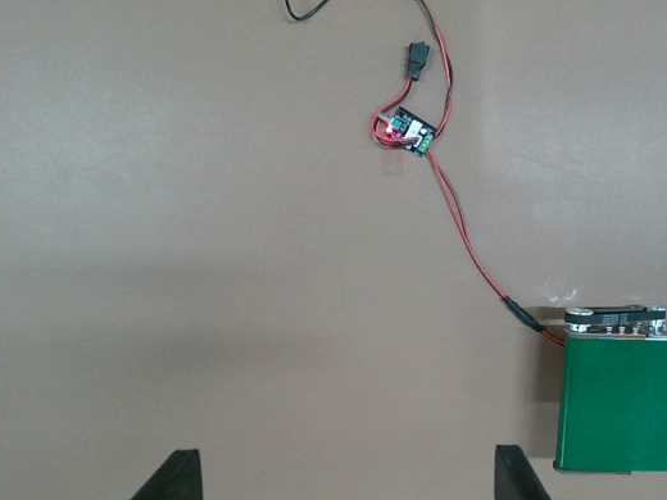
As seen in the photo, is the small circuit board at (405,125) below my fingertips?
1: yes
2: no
2
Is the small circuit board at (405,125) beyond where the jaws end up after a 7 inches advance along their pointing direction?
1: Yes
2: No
1
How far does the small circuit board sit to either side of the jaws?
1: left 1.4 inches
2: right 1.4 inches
2
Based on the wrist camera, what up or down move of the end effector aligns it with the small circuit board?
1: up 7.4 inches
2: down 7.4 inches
1
